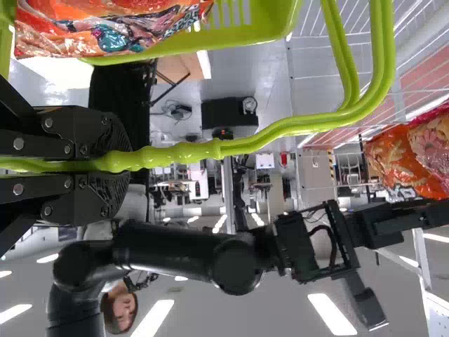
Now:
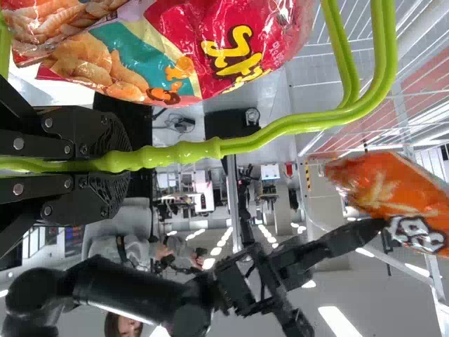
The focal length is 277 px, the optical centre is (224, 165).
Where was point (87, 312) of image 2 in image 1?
hidden
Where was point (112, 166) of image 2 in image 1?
moved
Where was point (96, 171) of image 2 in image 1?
on the gripper
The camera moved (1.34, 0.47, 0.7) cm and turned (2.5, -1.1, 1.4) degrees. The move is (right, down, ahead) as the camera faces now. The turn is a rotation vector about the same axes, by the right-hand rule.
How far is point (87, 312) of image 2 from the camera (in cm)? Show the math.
Same point in image 1: hidden, so can't triangulate
Depth: about 394.5 cm
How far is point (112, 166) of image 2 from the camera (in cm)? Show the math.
Same point in image 1: it moved, so can't triangulate
Depth: about 15.6 cm
